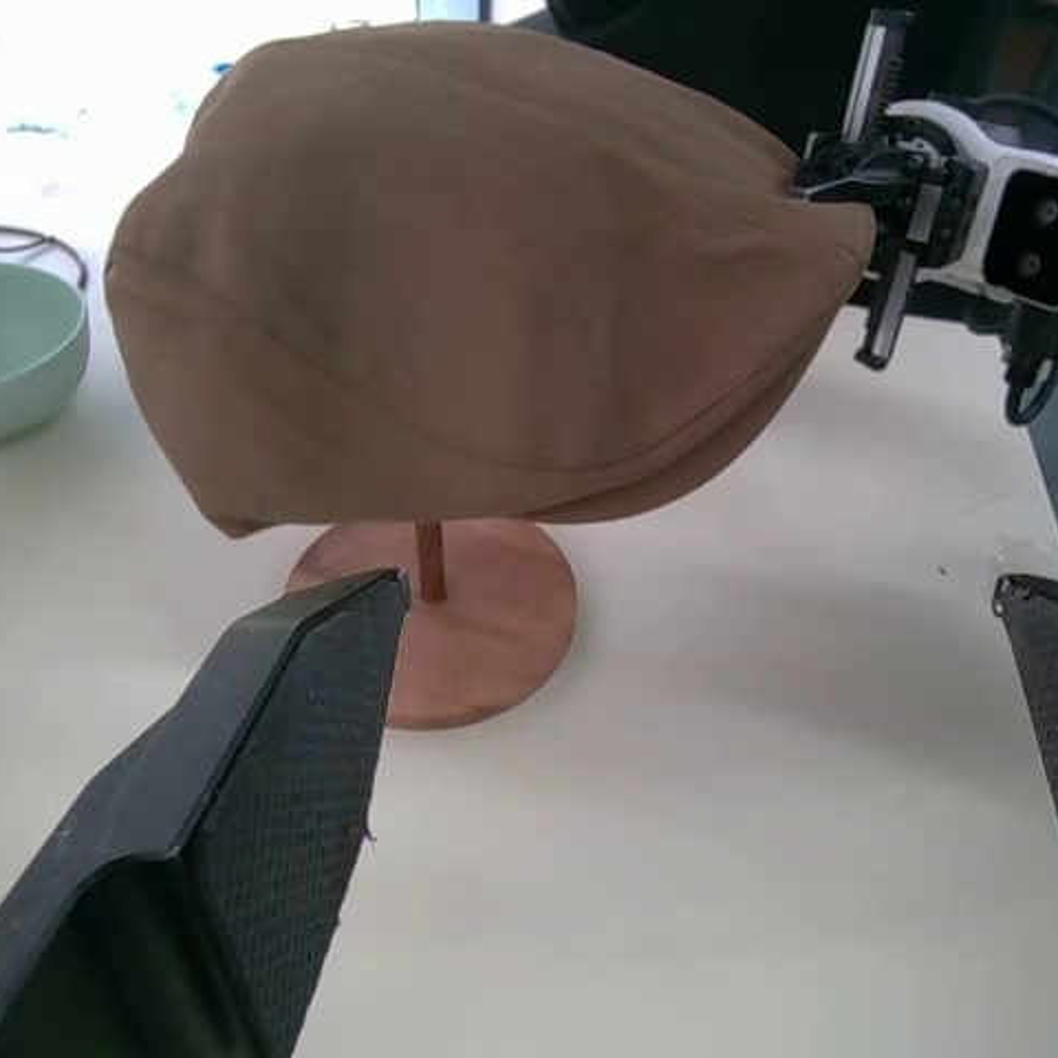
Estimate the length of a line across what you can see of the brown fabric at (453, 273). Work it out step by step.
True span ≈ 19.9 cm
Endpoints: (106, 289), (866, 256)
Span in pixels = sqrt((866 - 106)^2 + (289 - 256)^2) = 761 px
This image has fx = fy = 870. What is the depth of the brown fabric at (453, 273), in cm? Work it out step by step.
Depth = focal length * true span / span in pixels = 870 * 19.9 / 761 = 22.8 cm
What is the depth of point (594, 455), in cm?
22.9
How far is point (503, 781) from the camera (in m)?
0.36
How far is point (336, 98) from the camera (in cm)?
22.4
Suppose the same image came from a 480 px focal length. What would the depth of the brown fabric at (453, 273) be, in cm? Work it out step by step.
Depth = focal length * true span / span in pixels = 480 * 19.9 / 761 = 12.6 cm
